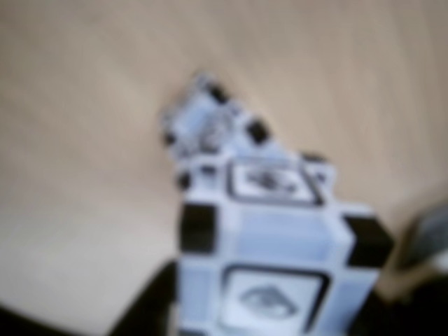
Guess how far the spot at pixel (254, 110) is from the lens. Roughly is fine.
About 17 cm
